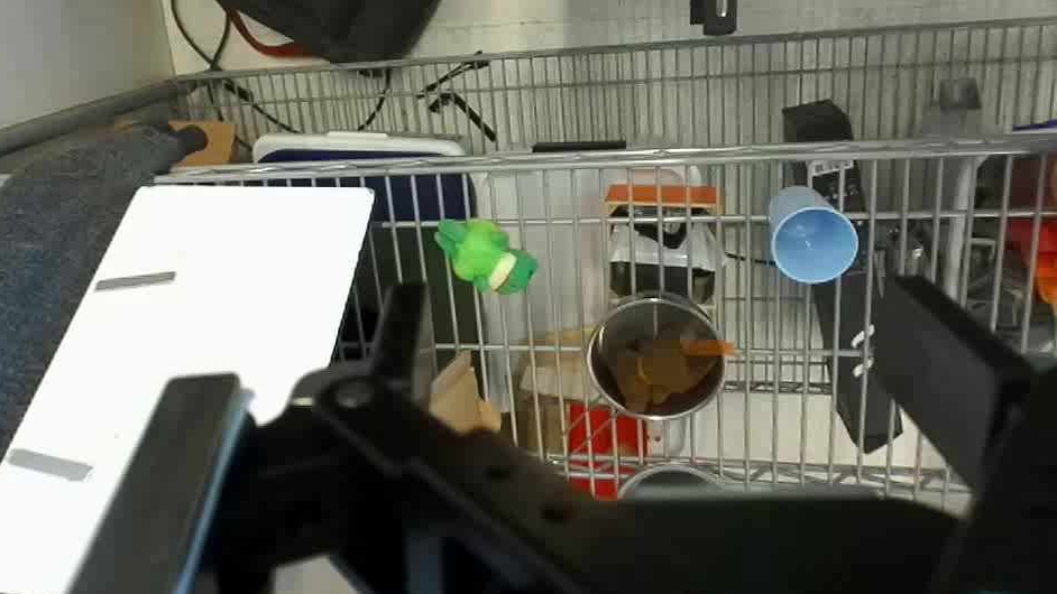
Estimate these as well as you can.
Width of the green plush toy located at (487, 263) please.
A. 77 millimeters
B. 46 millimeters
B
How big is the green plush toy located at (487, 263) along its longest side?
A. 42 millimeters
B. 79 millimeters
B
